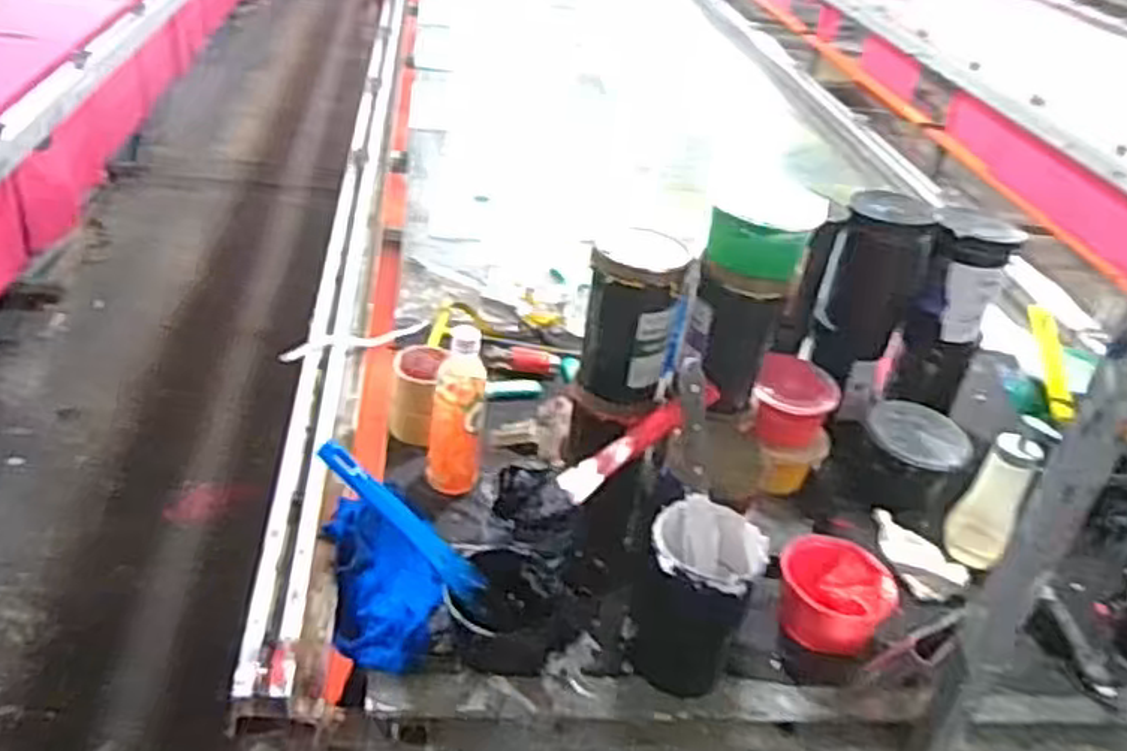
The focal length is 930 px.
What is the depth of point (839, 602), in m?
0.967
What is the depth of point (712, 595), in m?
0.871
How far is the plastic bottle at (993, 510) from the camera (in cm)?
108.2
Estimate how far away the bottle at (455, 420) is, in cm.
111.4
